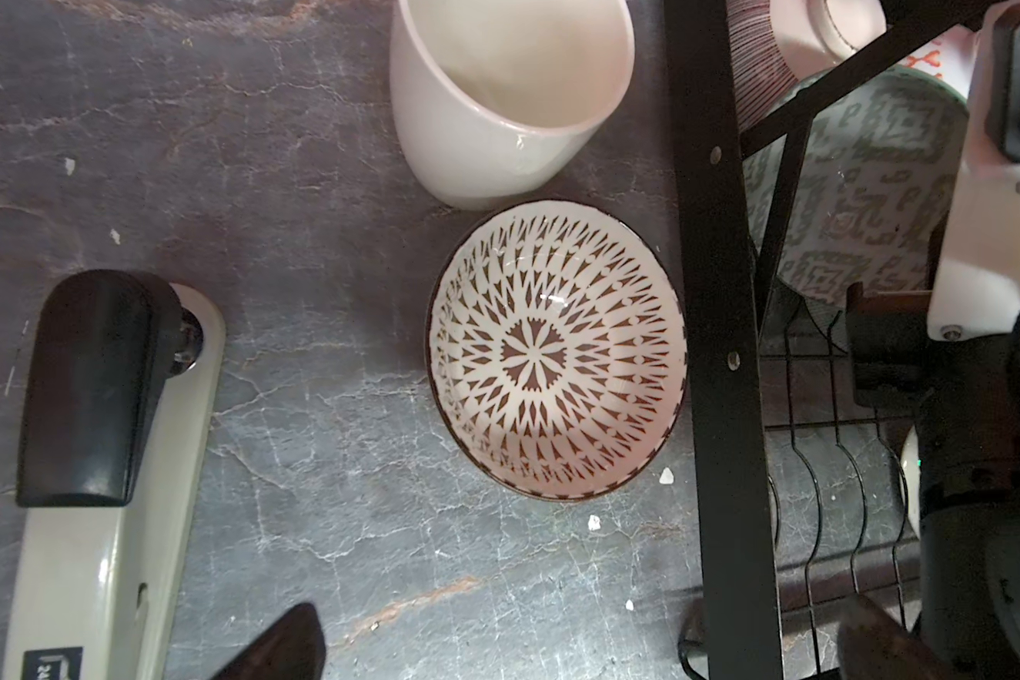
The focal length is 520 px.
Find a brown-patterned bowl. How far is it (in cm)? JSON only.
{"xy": [553, 317], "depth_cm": 25.6}
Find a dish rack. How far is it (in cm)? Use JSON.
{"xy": [794, 455], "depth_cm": 32.3}
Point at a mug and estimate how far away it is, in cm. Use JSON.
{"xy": [512, 28], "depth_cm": 22.1}
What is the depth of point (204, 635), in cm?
19.5
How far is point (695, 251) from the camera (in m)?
0.270
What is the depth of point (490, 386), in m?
0.237
